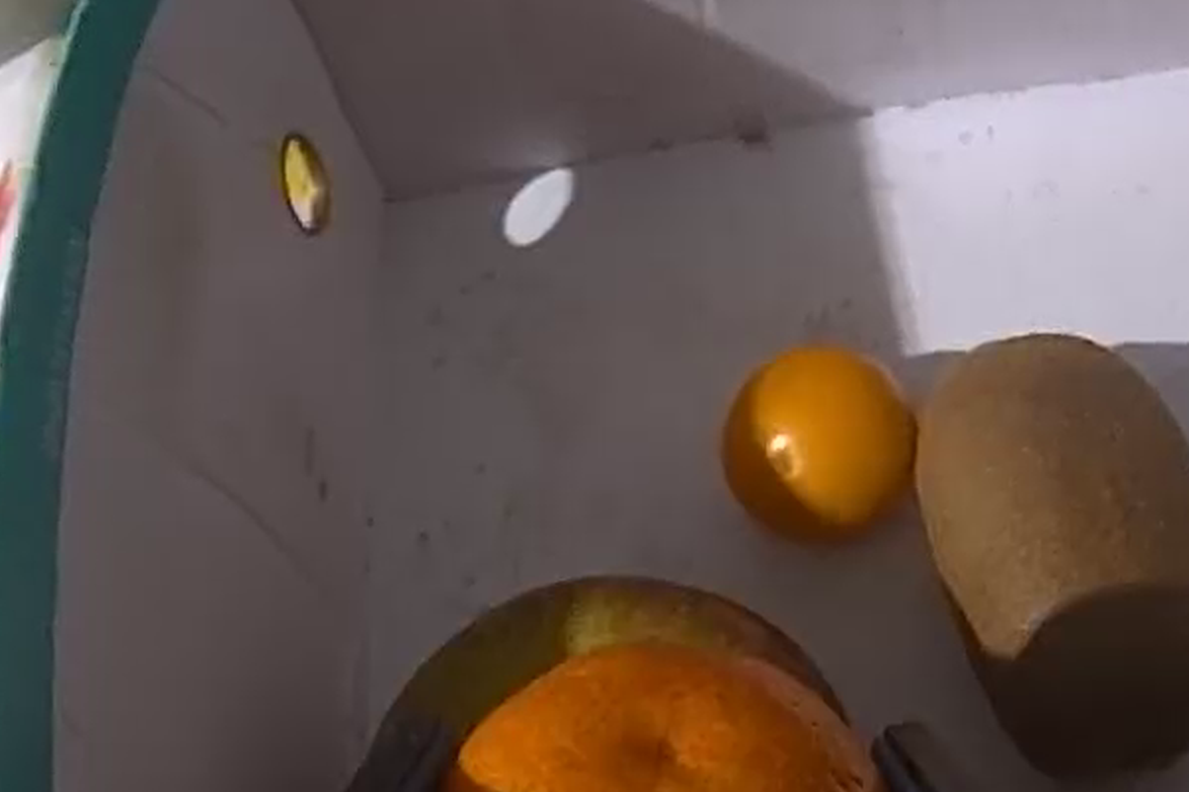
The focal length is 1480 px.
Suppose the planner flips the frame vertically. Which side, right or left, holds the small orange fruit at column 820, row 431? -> right
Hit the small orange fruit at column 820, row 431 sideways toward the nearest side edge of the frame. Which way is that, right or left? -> right
